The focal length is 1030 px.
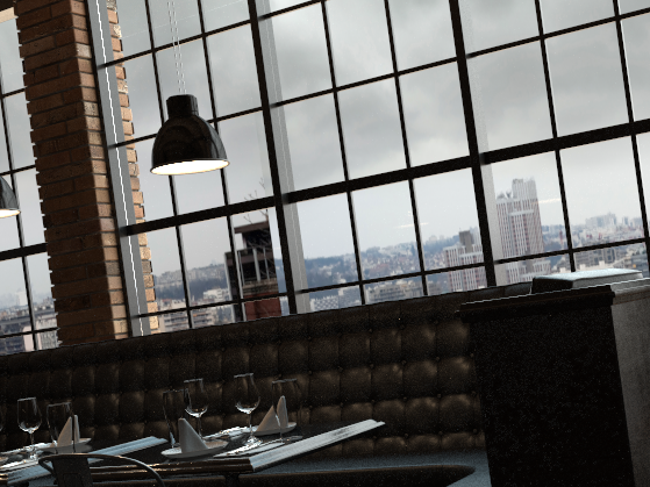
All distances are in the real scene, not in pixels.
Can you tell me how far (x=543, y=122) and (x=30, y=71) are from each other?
338 centimetres

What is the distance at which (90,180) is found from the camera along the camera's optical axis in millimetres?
6477

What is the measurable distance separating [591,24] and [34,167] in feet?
12.5

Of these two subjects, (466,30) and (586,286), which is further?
(466,30)

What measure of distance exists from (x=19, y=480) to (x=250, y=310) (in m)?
2.40

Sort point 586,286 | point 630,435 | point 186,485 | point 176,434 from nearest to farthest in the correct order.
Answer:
point 630,435
point 586,286
point 176,434
point 186,485

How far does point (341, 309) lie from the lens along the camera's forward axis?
16.9ft

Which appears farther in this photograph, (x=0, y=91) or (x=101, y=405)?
(x=0, y=91)

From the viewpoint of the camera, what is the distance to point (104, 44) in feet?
21.9

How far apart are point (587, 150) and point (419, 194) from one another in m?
0.95

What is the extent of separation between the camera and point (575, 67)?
504cm

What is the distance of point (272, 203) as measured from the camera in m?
5.99

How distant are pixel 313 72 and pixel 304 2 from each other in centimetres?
39

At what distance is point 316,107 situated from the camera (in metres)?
5.85

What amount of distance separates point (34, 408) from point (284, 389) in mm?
1267

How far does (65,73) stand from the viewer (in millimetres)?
6580

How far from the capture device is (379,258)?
18.5 ft

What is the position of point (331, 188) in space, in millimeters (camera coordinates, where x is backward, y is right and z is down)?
(-5777, 42, -301)

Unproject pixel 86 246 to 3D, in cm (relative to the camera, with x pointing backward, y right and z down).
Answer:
(-650, -145, 3)

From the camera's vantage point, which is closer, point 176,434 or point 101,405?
point 176,434

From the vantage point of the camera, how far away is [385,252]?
5.62 meters

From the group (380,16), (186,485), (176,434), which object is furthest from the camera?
(380,16)

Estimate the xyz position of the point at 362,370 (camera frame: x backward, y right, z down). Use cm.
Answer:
(-499, 18, 62)
